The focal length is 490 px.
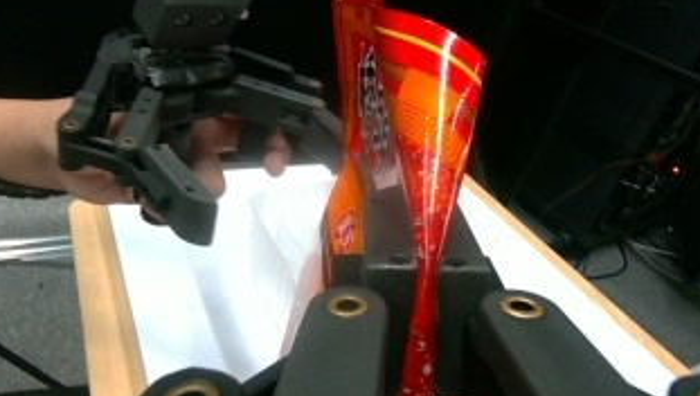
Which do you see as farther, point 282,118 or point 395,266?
point 282,118

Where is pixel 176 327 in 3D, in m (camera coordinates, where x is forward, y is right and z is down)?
(0.430, -0.152, 0.114)

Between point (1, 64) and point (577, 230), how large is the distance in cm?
170.6

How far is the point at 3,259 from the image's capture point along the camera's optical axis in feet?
4.24

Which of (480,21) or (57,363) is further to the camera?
(480,21)

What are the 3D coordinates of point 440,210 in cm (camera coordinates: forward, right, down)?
(8.5, 1.6, 0.2)

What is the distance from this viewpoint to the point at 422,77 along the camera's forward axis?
0.09 m

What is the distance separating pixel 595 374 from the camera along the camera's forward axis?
0.06 m

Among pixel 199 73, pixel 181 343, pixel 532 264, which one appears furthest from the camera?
pixel 532 264

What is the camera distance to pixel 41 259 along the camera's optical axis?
1.32m

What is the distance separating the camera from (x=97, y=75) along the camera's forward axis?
22.5 centimetres

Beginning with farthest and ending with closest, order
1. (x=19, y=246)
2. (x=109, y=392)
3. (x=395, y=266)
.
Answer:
(x=19, y=246) → (x=109, y=392) → (x=395, y=266)

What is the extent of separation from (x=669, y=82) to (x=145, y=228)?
1.18 meters

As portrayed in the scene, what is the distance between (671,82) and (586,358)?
1.32 meters

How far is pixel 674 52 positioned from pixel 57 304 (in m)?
1.80

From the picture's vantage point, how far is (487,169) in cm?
180.6

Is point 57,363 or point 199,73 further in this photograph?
point 57,363

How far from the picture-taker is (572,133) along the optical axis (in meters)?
1.60

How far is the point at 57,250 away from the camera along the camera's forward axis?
135.5cm

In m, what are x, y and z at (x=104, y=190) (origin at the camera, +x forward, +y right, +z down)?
(0.287, -0.143, -0.005)

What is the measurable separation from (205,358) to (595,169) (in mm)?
1518

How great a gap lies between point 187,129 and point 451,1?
1.32 metres

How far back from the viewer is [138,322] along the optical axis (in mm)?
426
